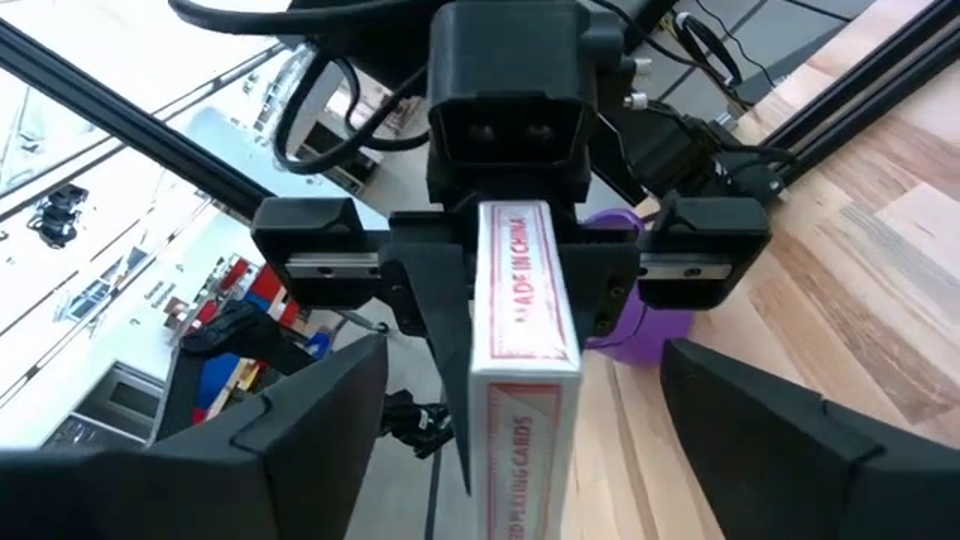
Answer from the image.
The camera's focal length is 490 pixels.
To bring the purple cup within the gripper's grasp, should the gripper travel toward the camera image's left side? no
Would a small leftward step of the gripper, as seen by the wrist camera, shrink its side-to-side gap to the purple cup? no
